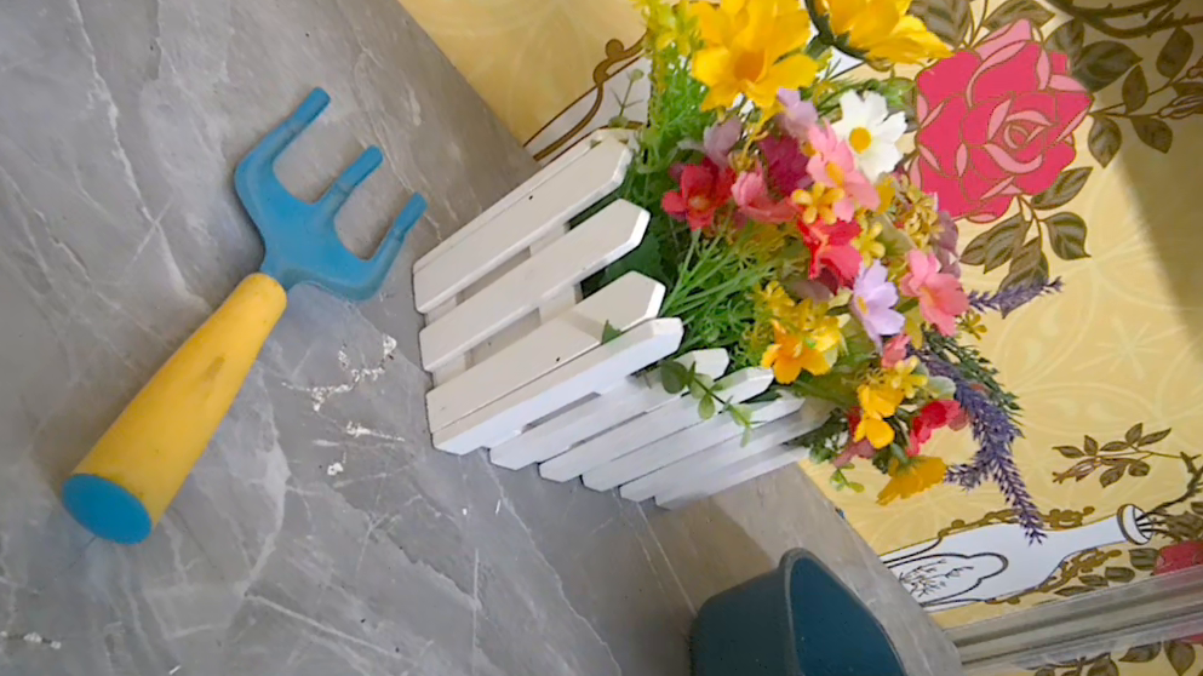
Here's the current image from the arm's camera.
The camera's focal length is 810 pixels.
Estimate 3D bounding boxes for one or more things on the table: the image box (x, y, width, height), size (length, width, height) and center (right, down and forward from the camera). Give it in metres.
1. toy garden fork: [62, 88, 364, 456], [0.184, 0.061, 0.023], [-0.120, -0.006, 0.272] m

